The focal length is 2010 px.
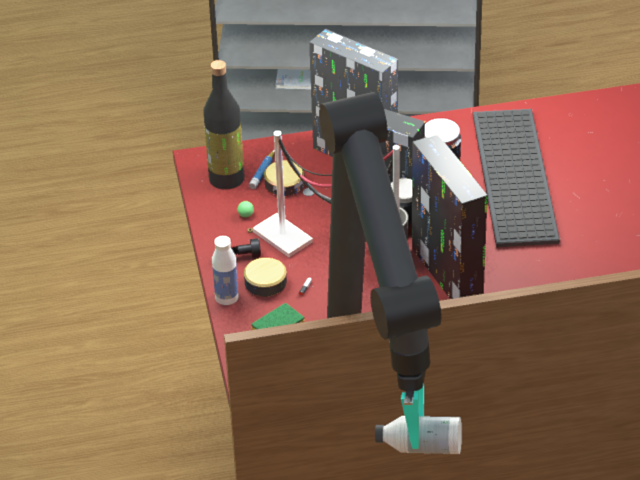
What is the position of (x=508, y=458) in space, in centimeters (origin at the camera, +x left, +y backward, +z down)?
(-36.4, -389.0, 42.2)

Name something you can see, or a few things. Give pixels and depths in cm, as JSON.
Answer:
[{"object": "marker", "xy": [261, 171], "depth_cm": 427.8}, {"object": "can", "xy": [288, 179], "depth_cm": 422.7}]

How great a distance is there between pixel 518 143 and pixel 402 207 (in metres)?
0.39

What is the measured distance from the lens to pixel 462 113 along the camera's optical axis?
4.43 meters

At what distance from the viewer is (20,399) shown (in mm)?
5014

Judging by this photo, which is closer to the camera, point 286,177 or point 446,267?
point 446,267

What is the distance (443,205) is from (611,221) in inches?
18.21

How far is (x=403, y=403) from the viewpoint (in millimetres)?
3261

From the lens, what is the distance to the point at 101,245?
17.834ft

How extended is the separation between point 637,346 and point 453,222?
16.54 inches

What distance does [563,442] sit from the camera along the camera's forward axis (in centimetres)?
389.1

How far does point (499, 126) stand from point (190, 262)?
1.28m

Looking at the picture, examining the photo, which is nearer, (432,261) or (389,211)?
(389,211)

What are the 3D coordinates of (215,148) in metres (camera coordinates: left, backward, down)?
(0.218, -4.191, -0.191)

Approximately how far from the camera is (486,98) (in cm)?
587.2

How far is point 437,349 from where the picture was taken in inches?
143.79

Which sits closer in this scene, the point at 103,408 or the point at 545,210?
the point at 545,210

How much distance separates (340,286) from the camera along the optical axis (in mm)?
3568
